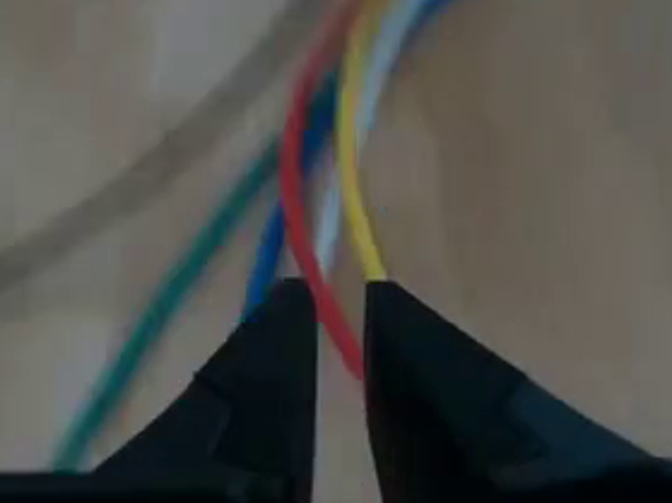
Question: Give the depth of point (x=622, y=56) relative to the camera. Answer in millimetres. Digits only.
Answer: 201

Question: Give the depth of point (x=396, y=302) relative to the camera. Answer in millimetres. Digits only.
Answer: 96

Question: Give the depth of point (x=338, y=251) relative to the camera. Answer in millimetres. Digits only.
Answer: 191

